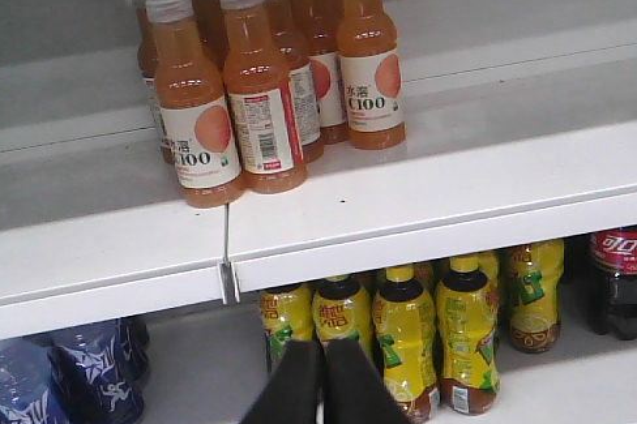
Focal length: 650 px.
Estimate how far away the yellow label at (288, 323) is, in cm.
74.5
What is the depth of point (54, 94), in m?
0.809
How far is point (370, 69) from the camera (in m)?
0.672
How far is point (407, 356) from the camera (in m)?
0.700
